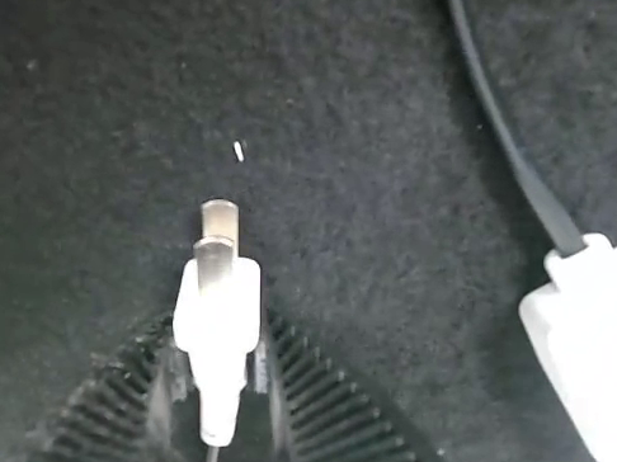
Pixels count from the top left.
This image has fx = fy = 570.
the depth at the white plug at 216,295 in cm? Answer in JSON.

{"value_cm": 10.6}

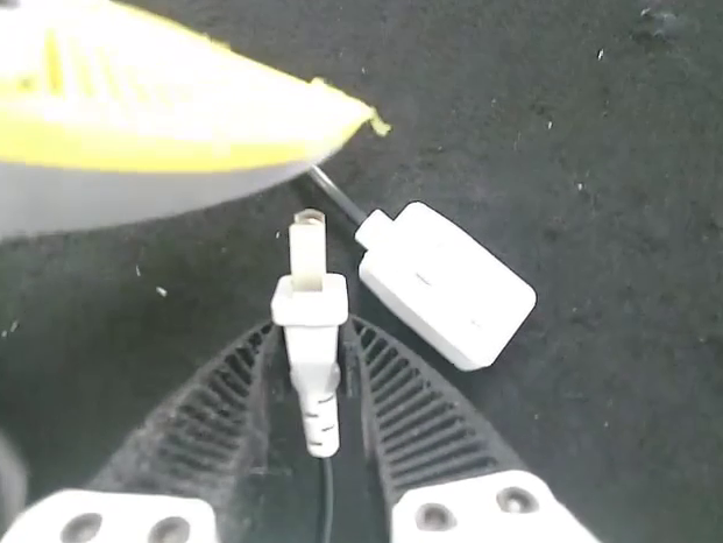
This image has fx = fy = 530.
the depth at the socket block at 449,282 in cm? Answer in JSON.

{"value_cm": 15.7}

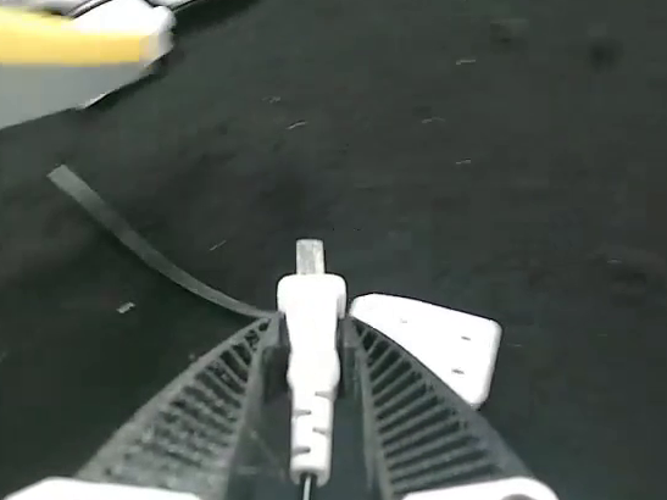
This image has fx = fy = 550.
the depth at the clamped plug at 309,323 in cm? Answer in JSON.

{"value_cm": 12.8}

